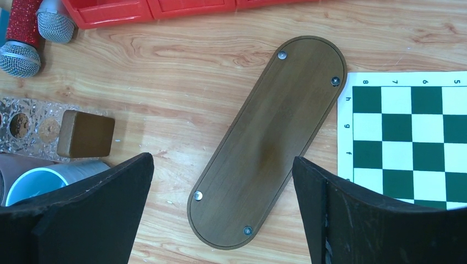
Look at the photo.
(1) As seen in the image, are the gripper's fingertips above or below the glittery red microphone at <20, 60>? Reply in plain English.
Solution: In the image, the gripper's fingertips are below the glittery red microphone at <20, 60>.
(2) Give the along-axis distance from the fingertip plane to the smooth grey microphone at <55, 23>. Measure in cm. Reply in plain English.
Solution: The fingertips would draw even with the smooth grey microphone at <55, 23> after a forward move of 26.3 cm.
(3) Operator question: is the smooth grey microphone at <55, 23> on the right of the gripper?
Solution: No.
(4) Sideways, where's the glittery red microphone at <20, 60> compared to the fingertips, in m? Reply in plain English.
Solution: I need to move sideways to line up with the glittery red microphone at <20, 60>, and the move is 0.312 m to the left.
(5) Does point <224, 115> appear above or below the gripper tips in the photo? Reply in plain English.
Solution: In the photo, point <224, 115> is above the gripper tips.
